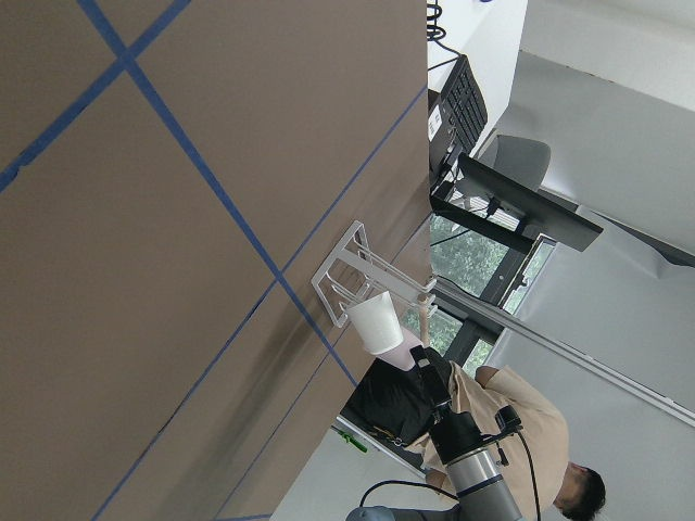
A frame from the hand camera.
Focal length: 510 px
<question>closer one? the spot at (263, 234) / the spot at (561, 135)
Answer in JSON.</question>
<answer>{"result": "spot at (263, 234)"}</answer>
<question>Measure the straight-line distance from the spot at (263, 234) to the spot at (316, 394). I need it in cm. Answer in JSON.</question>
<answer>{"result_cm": 60.4}</answer>
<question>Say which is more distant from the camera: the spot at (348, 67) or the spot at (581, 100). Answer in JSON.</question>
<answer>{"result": "spot at (581, 100)"}</answer>
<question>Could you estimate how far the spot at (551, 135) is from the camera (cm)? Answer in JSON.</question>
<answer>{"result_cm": 259.3}</answer>
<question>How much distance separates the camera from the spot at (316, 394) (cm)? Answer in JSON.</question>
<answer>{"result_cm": 112.7}</answer>
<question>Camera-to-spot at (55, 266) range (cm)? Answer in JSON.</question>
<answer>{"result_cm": 38.9}</answer>
